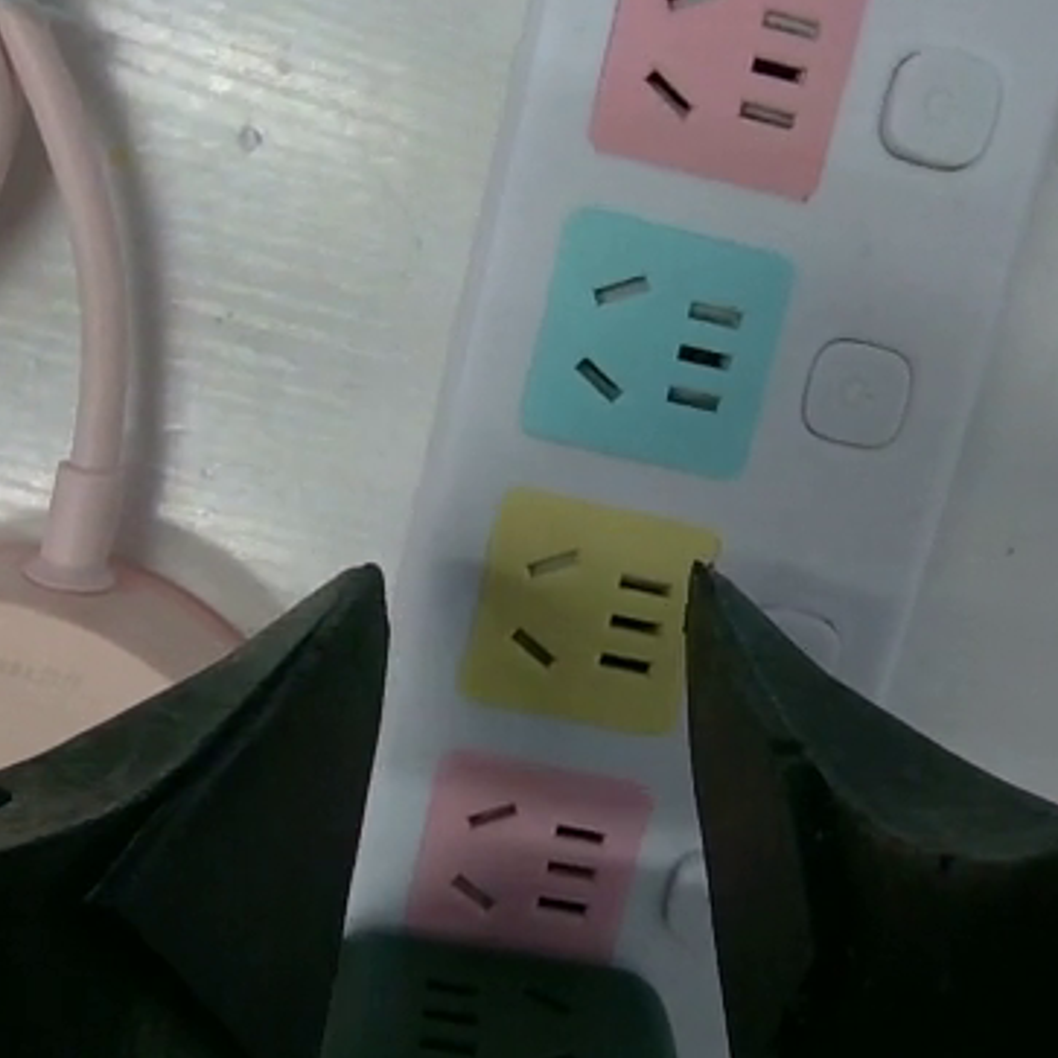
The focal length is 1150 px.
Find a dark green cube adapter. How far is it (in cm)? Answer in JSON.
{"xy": [461, 1053], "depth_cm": 15.5}
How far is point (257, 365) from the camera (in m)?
0.192
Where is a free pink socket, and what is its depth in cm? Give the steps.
Pixel: (738, 24)
Endpoints: (615, 24), (847, 82)
Span in pixels = sqrt((847 - 615)^2 + (82 - 24)^2) = 239 px
Actual span ≈ 3.4 cm
Depth = focal length * actual span / span in pixels = 1150 * 3.4 / 239 = 16.4 cm
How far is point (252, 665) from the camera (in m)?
0.107
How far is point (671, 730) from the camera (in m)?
0.177
